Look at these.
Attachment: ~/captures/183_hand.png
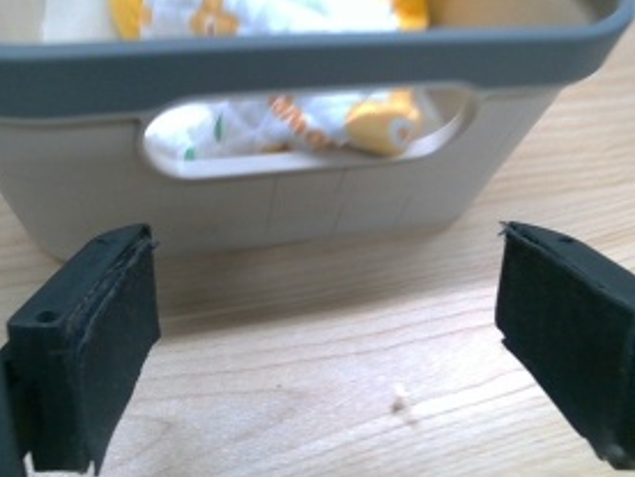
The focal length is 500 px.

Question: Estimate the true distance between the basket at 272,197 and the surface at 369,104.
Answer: 4.0 cm

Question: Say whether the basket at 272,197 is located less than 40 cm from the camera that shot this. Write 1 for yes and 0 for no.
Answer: 1

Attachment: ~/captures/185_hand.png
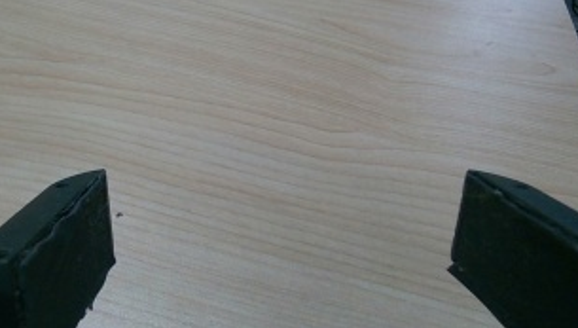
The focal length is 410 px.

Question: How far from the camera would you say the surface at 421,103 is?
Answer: 22.6 cm

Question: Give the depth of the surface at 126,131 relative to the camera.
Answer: 19.0 cm

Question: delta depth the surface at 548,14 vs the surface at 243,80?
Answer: 7.8 cm

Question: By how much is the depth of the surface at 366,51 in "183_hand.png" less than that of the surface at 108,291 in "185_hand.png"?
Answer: 3.1 cm

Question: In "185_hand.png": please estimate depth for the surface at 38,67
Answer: 21.3 cm

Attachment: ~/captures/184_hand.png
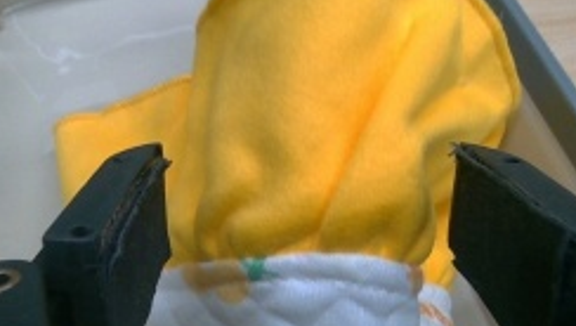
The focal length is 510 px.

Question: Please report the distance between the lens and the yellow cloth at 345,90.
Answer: 10.8 cm

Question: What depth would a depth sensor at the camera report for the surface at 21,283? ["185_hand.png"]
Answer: 5.7 cm

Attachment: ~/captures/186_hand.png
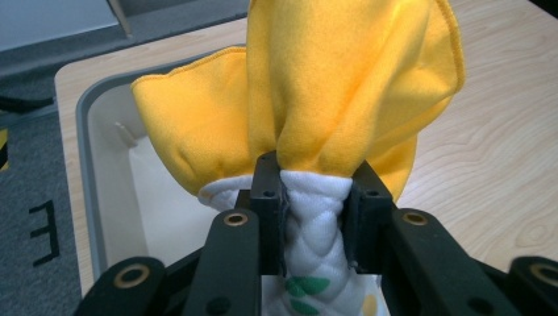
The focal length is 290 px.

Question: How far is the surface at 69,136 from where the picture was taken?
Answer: 34.6 cm

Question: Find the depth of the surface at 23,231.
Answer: 88.9 cm

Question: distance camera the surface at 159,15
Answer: 138.6 cm

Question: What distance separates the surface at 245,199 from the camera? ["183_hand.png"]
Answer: 14.7 cm

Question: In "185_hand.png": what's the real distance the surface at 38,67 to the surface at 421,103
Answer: 20.9 cm

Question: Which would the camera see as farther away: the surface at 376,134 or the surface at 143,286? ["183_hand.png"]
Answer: the surface at 376,134

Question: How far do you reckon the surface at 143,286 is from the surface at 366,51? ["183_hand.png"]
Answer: 6.9 cm

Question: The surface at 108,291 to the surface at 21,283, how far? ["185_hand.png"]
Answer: 9.2 cm

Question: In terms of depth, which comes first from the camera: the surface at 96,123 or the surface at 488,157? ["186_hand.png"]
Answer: the surface at 96,123

